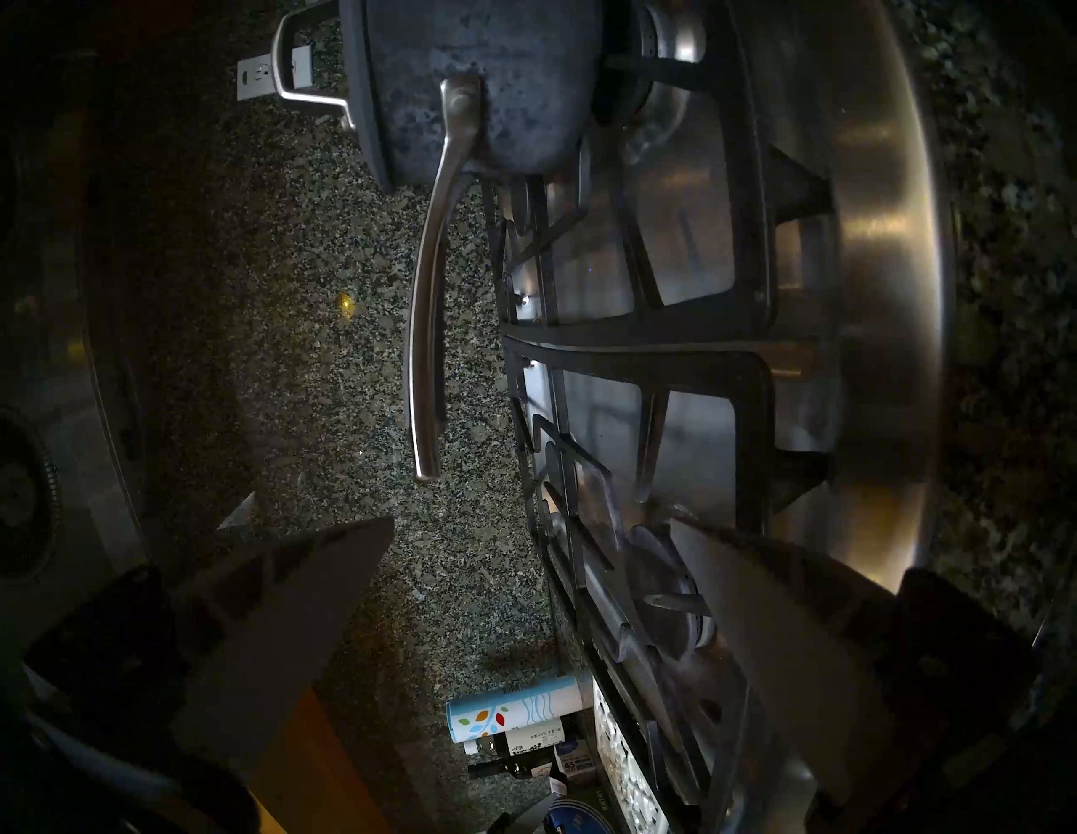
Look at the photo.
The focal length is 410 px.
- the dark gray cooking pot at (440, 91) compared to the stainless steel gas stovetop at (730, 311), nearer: the stainless steel gas stovetop
